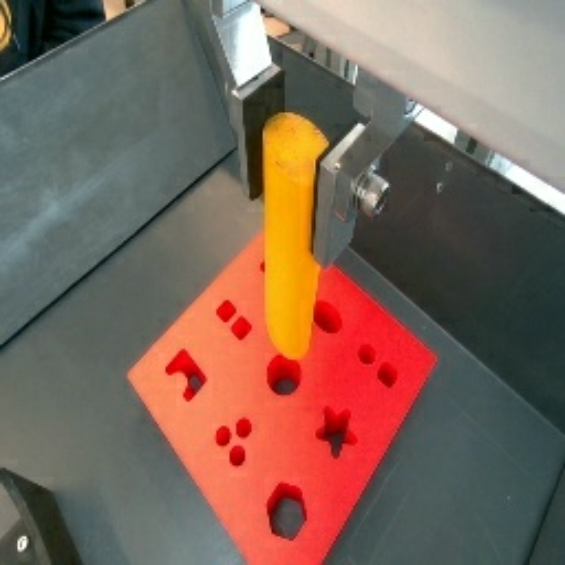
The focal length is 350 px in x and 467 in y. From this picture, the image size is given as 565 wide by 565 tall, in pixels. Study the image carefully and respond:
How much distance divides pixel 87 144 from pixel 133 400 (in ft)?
0.930

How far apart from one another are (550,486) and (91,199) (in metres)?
0.604

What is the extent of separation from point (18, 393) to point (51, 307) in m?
0.093

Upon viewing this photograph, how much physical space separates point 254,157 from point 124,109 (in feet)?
1.469

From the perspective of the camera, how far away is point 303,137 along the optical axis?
0.135 m

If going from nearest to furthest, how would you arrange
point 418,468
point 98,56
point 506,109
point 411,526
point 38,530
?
point 506,109 → point 38,530 → point 411,526 → point 418,468 → point 98,56

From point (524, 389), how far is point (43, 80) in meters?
0.662

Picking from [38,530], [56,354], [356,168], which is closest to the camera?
[356,168]

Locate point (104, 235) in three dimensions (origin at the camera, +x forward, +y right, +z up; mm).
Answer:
(495, -247, 51)

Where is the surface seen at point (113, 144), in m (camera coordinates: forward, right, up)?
(0.502, -0.238, 0.152)

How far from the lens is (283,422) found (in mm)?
330

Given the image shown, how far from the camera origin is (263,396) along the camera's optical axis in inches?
13.47

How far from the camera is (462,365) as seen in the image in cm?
39.8

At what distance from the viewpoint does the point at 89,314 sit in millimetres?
458

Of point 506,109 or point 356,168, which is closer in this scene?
point 506,109

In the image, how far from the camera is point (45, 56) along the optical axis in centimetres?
46.1

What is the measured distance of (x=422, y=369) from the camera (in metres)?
0.347

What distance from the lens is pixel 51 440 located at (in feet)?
1.258

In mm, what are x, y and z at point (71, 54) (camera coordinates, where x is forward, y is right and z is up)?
(476, -285, 239)

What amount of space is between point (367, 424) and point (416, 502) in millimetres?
81

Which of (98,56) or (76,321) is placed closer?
(76,321)

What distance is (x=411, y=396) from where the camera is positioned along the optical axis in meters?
0.336

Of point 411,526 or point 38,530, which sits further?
point 411,526
